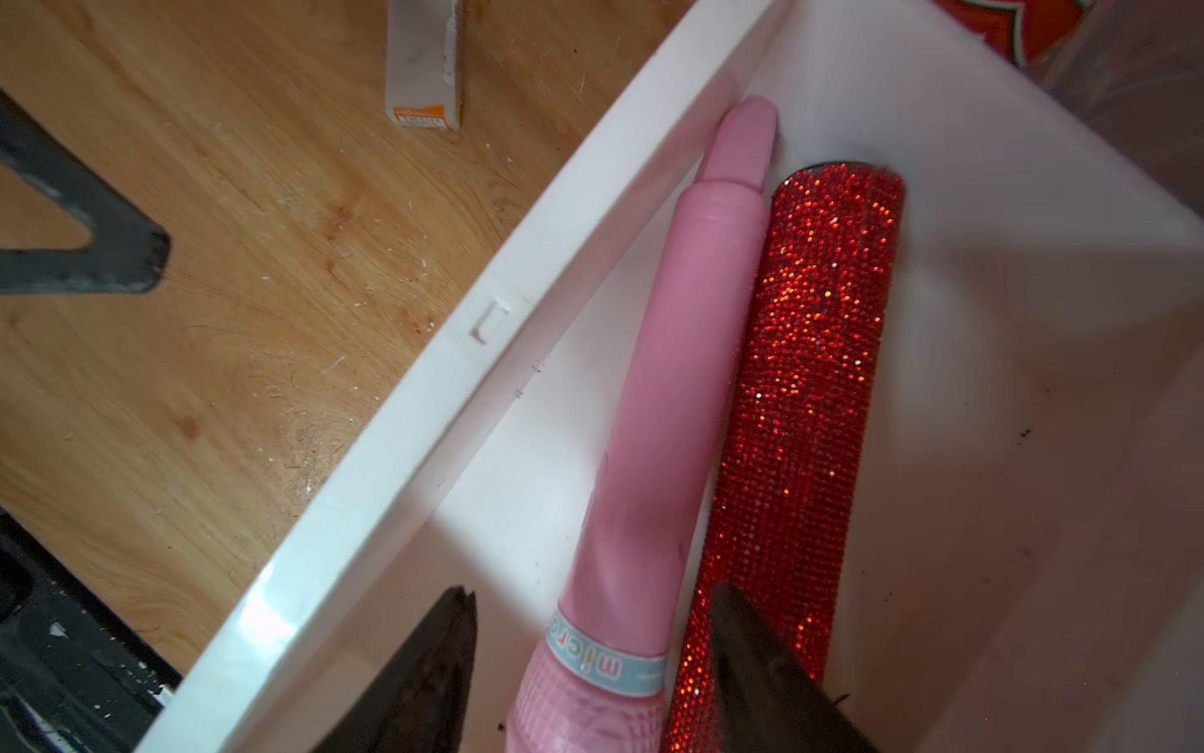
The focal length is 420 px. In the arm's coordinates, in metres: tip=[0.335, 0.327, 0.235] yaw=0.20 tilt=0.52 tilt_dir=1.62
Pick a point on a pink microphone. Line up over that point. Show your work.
Pink microphone: at (591, 694)
Where the gripper would land: (588, 566)
Gap right in the picture ~ 0.001 m
Gap up in the picture ~ -0.029 m
Picture right, in the arm's axes = (cos(yaw), sin(yaw)) = (cos(0.20), sin(0.20)) = (0.980, 0.199)
Picture up, in the arm's axes = (-sin(yaw), cos(yaw)) = (-0.199, 0.980)
Move = gap right * picture right + gap up * picture up = 0.001 * (0.980, 0.199) + (-0.029) * (-0.199, 0.980) = (0.007, -0.028) m
Goal = tip + move = (0.335, 0.327) + (0.007, -0.028) = (0.342, 0.299) m
Distance to move = sqrt(0.007**2 + (-0.028)**2) = 0.029 m
Already lined up (within 0.02 m)? 0.029 >= 0.02, so no
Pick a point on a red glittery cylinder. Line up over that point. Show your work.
Red glittery cylinder: at (809, 359)
Where the gripper would land: (588, 566)
Gap right in the picture ~ 0.065 m
Gap up in the picture ~ 0.054 m
Picture right, in the arm's axes = (cos(yaw), sin(yaw)) = (cos(0.20), sin(0.20)) = (0.980, 0.199)
Picture up, in the arm's axes = (-sin(yaw), cos(yaw)) = (-0.199, 0.980)
Move = gap right * picture right + gap up * picture up = 0.065 * (0.980, 0.199) + 0.054 * (-0.199, 0.980) = (0.053, 0.066) m
Goal = tip + move = (0.335, 0.327) + (0.053, 0.066) = (0.388, 0.393) m
Distance to move = sqrt(0.053**2 + 0.066**2) = 0.085 m
Already lined up (within 0.02 m)? 0.085 >= 0.02, so no
